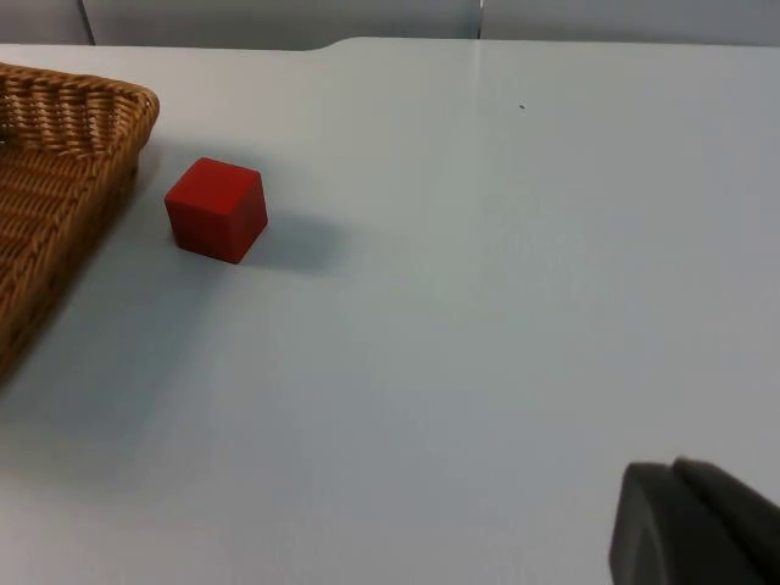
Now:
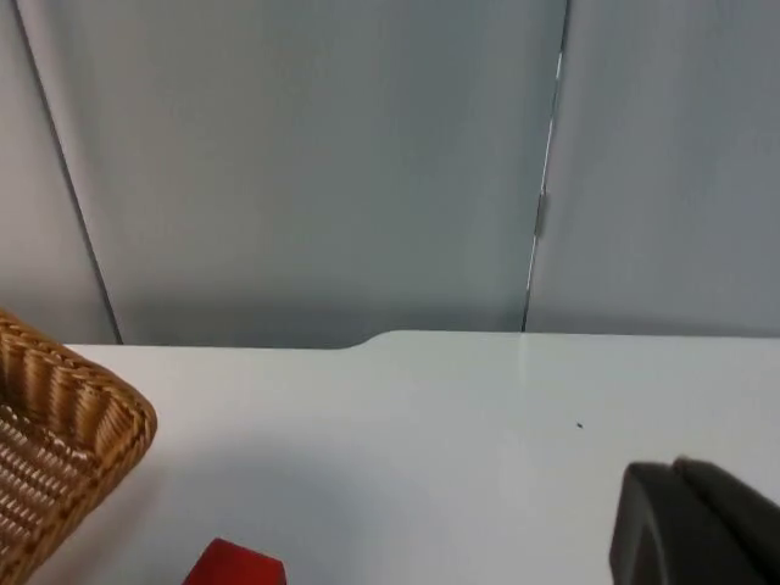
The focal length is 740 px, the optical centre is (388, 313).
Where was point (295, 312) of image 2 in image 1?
[261, 26]
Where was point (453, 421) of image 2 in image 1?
[410, 105]
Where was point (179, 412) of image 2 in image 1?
[157, 98]
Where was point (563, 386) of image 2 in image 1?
[511, 79]
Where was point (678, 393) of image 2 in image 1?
[614, 82]
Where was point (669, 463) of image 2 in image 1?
on the gripper
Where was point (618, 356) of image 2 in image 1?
[563, 57]
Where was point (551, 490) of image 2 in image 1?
[495, 150]
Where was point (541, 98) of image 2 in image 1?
out of view
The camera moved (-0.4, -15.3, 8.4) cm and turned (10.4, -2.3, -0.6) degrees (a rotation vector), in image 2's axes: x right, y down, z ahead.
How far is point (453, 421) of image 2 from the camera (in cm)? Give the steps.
In image 1: (410, 105)
Lens distortion: small
With the camera's turn undone = (410, 105) rotated by (-10.4, 2.3, 0.6) degrees = (440, 244)
Disparity in y = 244 - 421 = -177 px
Pixels from centre = 244 - 313 = -69 px
Depth = (focal length * move down - pixels from centre * move ahead) / disparity = (740 * (-15.3) - (-69) * 8.4) / (-177) = (-11322 - (-579.6)) / (-177) = -10742.4 / (-177) = 60.7 cm
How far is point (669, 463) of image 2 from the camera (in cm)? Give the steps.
In image 1: it moves with the camera, so can't triangulate
Depth by eye: about 58.0 cm
